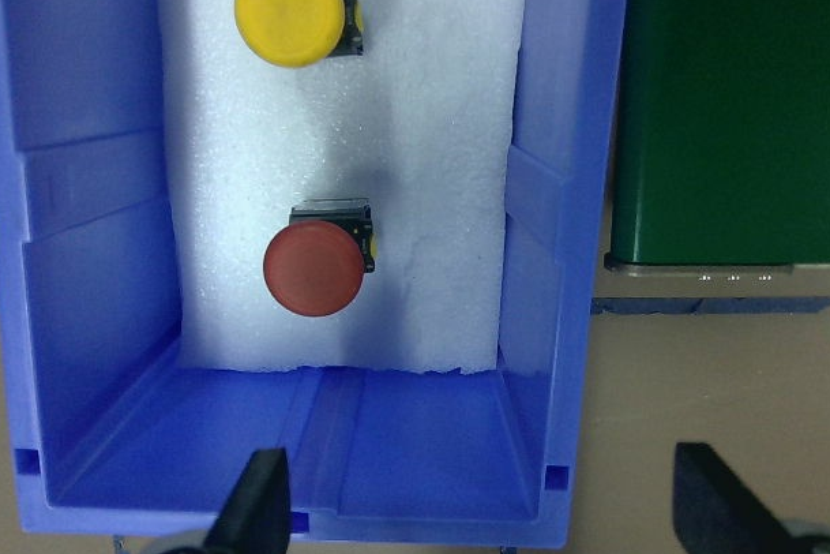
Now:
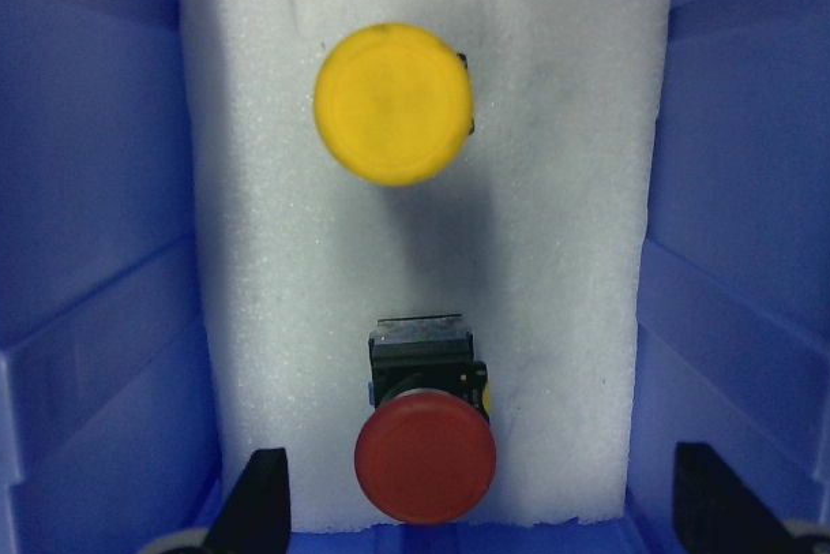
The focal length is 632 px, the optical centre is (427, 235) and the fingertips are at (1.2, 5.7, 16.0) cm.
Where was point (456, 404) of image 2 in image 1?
[338, 231]
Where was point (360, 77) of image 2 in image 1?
out of view
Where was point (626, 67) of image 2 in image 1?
[494, 9]
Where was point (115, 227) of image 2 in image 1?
[101, 102]
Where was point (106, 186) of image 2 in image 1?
[96, 73]
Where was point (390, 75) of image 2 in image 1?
out of view
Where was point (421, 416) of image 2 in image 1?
[311, 235]
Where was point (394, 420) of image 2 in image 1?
[292, 236]
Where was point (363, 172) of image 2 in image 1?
[267, 56]
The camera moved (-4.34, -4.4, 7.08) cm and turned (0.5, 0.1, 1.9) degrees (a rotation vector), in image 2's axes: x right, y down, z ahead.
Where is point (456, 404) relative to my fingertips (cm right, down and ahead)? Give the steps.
Match in image 1: (338, 231)
Lens distortion: small
Corrected for the turn = (338, 231) rotated by (-0.5, -0.1, -1.9) degrees = (337, 239)
Disparity in y = 239 - 404 = -165 px
Pixels from centre = 239 - 235 = 4 px
Depth = (focal length * move down - pixels from centre * move ahead) / disparity = (632 * (-4.4) - 4 * 7.08) / (-165) = (-2780.8 - 28.32) / (-165) = -2809.12 / (-165) = 17.0 cm
Right of the camera = (x - centre x) * depth / focal length = (456 - 427) * 17.0 / 632 = 0.8 cm
Down from the camera = (y - centre y) * depth / focal length = (404 - 235) * 17.0 / 632 = 4.5 cm
From the fingertips = (right, down, depth) - fingertips = (0.8, 4.5, 17.0) - (1.2, 5.7, 16.0) = (-0.4, -1.2, 1.0) cm
Between the fingers? maybe
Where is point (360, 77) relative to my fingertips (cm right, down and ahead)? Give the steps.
Match in image 1: out of view, so can't triangulate
Depth by eye: about 14.7 cm
Right of the camera = (x - centre x) * depth / focal length = (360 - 427) * 14.7 / 632 = -1.6 cm
Down from the camera = (y - centre y) * depth / focal length = (77 - 235) * 14.7 / 632 = -3.7 cm
From the fingertips = (right, down, depth) - fingertips = (-1.6, -3.7, 14.7) - (1.2, 5.7, 16.0) = (-2.8, -9.4, -1.3) cm
Between the fingers? no
